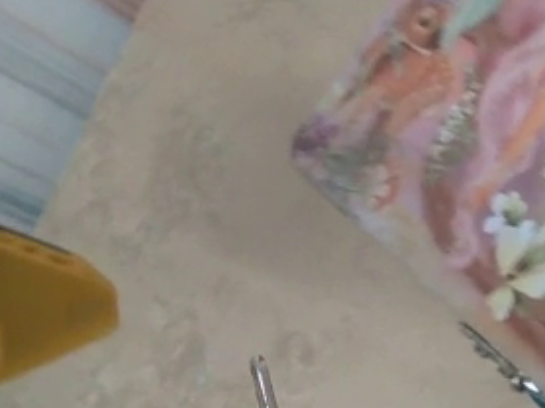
- depth at the surface at (361, 55): 28.2 centimetres
- the surface at (259, 308) distance from viewpoint: 40.9 centimetres
- the surface at (61, 181) depth value: 69.8 centimetres
- the surface at (202, 169) z-depth: 51.7 centimetres
- the surface at (361, 55) to the surface at (259, 308) dist: 17.2 centimetres
- the surface at (410, 361) rearward offset from the surface at (351, 148): 5.2 centimetres
